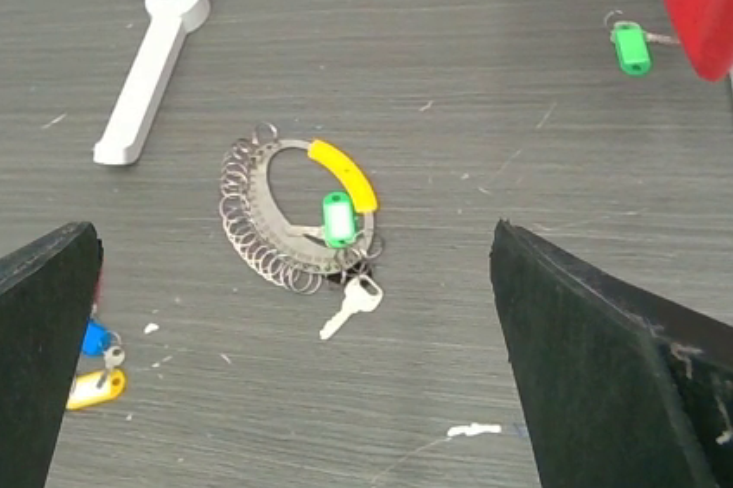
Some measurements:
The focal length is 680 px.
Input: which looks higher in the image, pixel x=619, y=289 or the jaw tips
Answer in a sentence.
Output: The jaw tips are higher in the image.
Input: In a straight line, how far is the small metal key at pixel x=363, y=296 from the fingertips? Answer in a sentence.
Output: The separation between the fingertips and the small metal key at pixel x=363, y=296 measures 0.333 m.
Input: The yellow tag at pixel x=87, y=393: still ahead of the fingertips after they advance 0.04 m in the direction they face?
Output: Yes
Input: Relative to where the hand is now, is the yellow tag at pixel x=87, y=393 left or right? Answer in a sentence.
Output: Relative to the end effector, the yellow tag at pixel x=87, y=393 falls on the left.
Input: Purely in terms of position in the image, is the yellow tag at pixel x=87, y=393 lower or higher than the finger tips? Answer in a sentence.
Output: In the image, the yellow tag at pixel x=87, y=393 appears lower than the finger tips.
